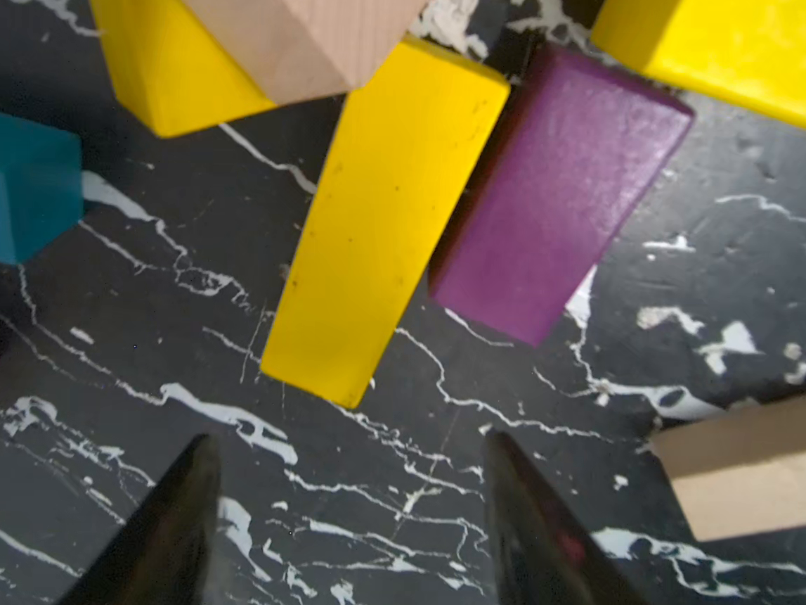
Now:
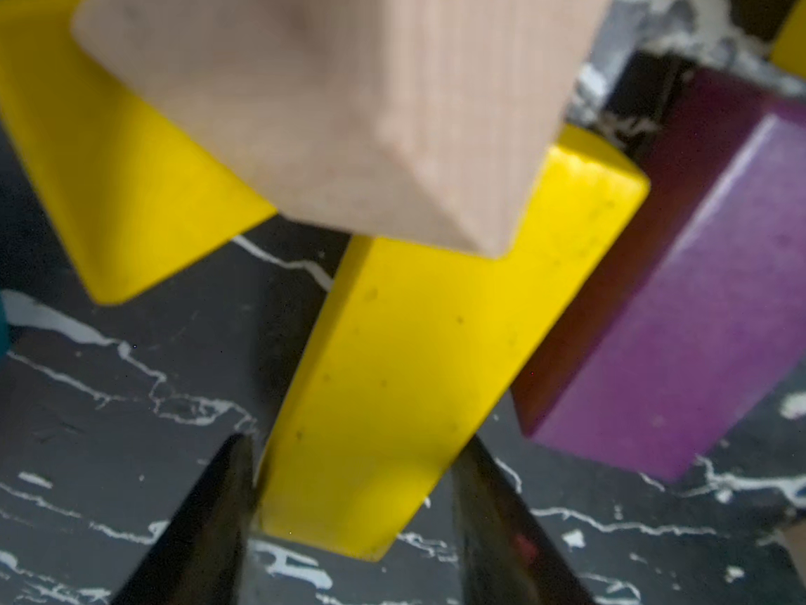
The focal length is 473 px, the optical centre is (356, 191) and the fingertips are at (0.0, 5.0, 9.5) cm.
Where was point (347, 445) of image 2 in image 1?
[327, 293]
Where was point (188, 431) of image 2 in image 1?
[198, 300]
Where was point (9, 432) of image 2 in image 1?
[69, 291]
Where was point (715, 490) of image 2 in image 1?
[595, 393]
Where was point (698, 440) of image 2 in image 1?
[549, 309]
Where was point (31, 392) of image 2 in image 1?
[90, 257]
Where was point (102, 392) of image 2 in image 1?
[141, 261]
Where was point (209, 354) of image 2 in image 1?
[218, 234]
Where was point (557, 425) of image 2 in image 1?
[451, 287]
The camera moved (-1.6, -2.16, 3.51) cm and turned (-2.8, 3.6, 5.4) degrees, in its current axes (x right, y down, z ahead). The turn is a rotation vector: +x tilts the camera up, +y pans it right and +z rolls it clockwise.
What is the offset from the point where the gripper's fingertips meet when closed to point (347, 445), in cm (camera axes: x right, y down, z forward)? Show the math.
In image 1: (327, 293)
Lens distortion: small
Corrected for the turn = (327, 293) rotated by (2.8, -3.6, -5.4) degrees = (306, 273)
Parallax in y = 273 - 445 = -172 px
Pixels from centre = 273 - 191 = 82 px
Depth = (focal length · move down - pixels from centre · move ahead) / parallax = (473 · (-2.16) - 82 · 3.51) / (-172) = (-1021.68 - 287.82) / (-172) = -1309.5 / (-172) = 7.6 cm
Right of the camera ≈ -0.1 cm
Down from the camera ≈ 3.8 cm
From the fingertips = (right, down, depth) - fingertips = (-0.1, 3.8, 7.6) - (0.0, 5.0, 9.5) = (-0.1, -1.2, -1.9) cm
Between the fingers? no
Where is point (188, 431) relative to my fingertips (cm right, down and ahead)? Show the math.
In image 1: (198, 300)
Lens distortion: small
Corrected for the turn = (198, 300) rotated by (2.8, -3.6, -5.4) degrees = (176, 294)
Parallax in y = 294 - 431 = -137 px
Pixels from centre = 294 - 191 = 103 px
Depth = (focal length · move down - pixels from centre · move ahead) / parallax = (473 · (-2.16) - 103 · 3.51) / (-137) = (-1021.68 - 361.53) / (-137) = -1383.21 / (-137) = 10.1 cm
Right of the camera ≈ -3.6 cm
Down from the camera ≈ 4.8 cm
From the fingertips = (right, down, depth) - fingertips = (-3.6, 4.8, 10.1) - (0.0, 5.0, 9.5) = (-3.6, -0.2, 0.6) cm
Between the fingers? maybe
